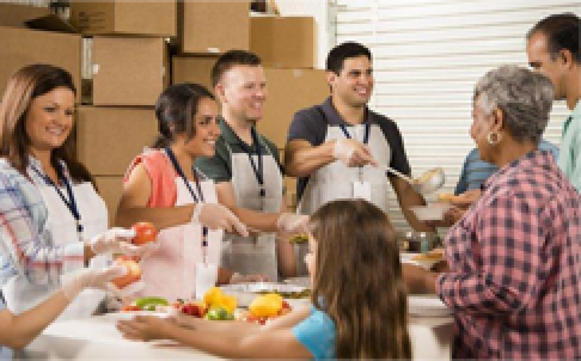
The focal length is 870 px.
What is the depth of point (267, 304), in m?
2.328
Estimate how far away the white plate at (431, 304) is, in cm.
247.7
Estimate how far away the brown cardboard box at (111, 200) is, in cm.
396.7
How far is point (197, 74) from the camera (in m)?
4.270
